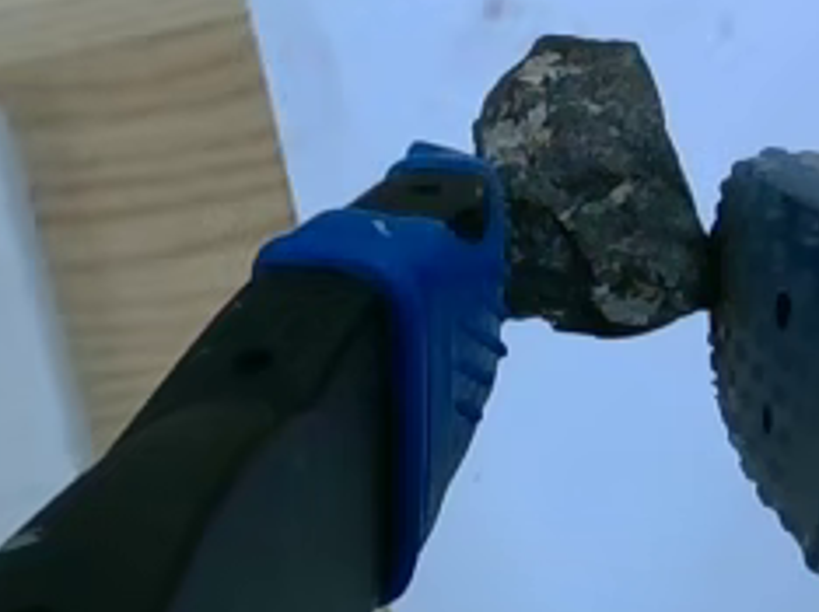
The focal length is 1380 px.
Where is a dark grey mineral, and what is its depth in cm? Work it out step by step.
Location: (610, 246)
Edges: (557, 35), (622, 332)
Span in pixels = sqrt((622 - 557)^2 + (332 - 35)^2) = 304 px
Physical span: about 3.1 cm
Depth = focal length * physical span / span in pixels = 1380 * 3.1 / 304 = 14.1 cm
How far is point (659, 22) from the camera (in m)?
0.241
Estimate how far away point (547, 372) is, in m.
0.233
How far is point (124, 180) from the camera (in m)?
0.234
